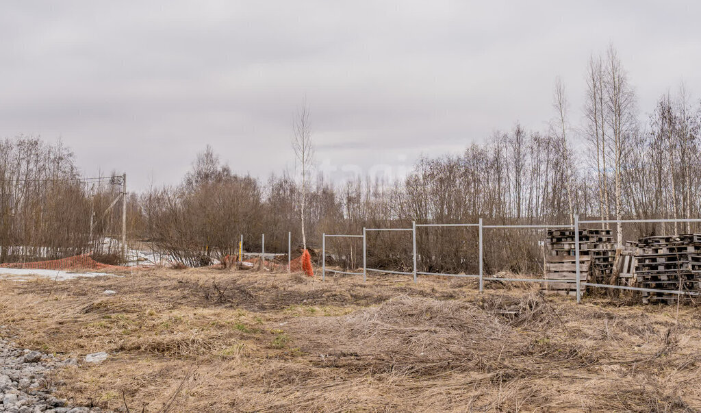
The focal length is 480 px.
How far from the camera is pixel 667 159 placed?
23.4 m

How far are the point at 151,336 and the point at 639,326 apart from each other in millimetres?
7038

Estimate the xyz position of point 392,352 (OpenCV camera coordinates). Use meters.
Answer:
(0.51, 1.75, 5.79)

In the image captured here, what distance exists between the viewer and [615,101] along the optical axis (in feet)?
69.9

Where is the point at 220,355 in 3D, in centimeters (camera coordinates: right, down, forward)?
(-157, 179, 582)

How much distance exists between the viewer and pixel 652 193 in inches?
933

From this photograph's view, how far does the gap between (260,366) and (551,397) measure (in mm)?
2963

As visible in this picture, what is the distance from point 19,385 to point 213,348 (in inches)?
80.9

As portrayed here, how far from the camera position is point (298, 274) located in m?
16.6

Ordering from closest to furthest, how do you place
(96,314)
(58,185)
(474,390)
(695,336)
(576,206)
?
(474,390), (695,336), (96,314), (58,185), (576,206)

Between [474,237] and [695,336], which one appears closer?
[695,336]

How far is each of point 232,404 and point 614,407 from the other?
3.17 metres

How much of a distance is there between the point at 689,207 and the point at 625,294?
47.1 feet

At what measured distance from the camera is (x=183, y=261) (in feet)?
74.8

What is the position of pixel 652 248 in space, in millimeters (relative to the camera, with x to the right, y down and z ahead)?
(6115, 845, 9758)

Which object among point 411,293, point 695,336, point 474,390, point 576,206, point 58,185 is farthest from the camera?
point 576,206

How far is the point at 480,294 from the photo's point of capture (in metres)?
11.2

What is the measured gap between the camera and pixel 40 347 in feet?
20.9

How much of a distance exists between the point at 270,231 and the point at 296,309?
18817mm

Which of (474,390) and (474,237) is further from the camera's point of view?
(474,237)

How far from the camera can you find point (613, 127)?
21297 mm

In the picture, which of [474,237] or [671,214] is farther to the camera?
[671,214]

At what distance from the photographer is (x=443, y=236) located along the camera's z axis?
750 inches
